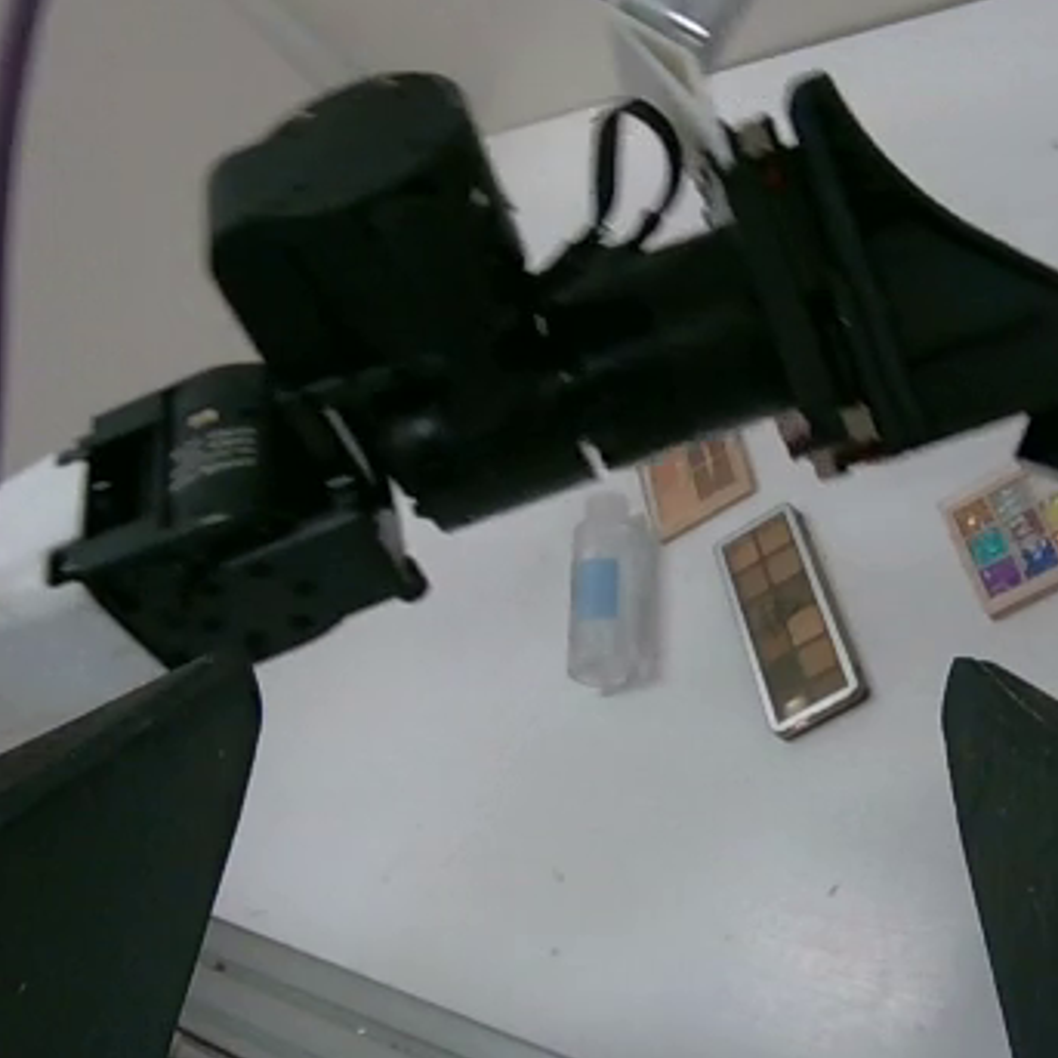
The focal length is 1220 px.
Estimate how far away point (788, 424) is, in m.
0.335
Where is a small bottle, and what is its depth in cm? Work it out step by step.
Position in the image: (609, 630)
Endpoints: (573, 591), (650, 593)
Span in pixels = √((650 − 573)² + (593 − 591)²) = 77 px
Real span ≈ 4.5 cm
Depth = focal length × real span / span in pixels = 1220 × 4.5 / 77 = 71.3 cm
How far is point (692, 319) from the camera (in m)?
0.304
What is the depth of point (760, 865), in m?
0.585
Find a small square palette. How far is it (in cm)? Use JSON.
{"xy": [1028, 532], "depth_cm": 58.5}
